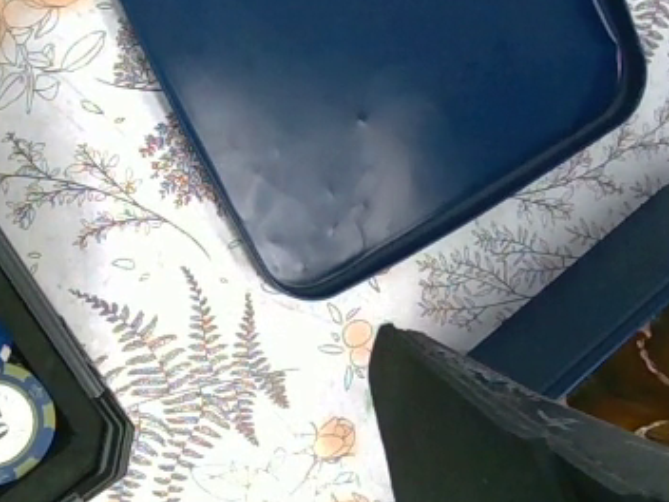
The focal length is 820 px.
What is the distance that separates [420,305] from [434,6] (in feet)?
0.395

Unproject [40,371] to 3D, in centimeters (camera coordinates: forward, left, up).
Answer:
(24.3, 9.1, -3.8)

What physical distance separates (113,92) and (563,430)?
0.764 feet

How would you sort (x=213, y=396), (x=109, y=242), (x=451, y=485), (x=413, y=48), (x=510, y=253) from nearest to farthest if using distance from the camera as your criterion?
(x=451, y=485)
(x=109, y=242)
(x=213, y=396)
(x=413, y=48)
(x=510, y=253)

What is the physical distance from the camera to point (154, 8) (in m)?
0.296

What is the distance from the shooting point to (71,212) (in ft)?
0.948

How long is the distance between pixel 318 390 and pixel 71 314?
0.105 m

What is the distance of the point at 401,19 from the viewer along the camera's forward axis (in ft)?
1.104

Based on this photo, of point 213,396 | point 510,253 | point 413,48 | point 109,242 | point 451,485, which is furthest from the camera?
point 510,253

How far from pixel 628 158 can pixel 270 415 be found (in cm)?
19.1

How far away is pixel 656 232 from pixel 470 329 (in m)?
0.082

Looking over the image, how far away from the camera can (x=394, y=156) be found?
33.9 cm

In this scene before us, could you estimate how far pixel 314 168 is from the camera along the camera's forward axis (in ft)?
1.070

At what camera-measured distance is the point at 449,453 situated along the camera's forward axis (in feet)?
0.388

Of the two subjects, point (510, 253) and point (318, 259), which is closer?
point (318, 259)

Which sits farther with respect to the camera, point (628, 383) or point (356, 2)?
point (628, 383)

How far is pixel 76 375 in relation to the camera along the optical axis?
0.247 metres

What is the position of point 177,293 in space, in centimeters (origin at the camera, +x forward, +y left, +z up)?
(30.8, 6.0, -1.6)

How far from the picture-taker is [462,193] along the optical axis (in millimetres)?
352

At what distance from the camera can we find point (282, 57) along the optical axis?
31.8 cm

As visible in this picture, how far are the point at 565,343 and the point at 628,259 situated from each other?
0.051m

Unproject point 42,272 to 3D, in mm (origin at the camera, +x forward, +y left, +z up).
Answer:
(286, 107, -8)
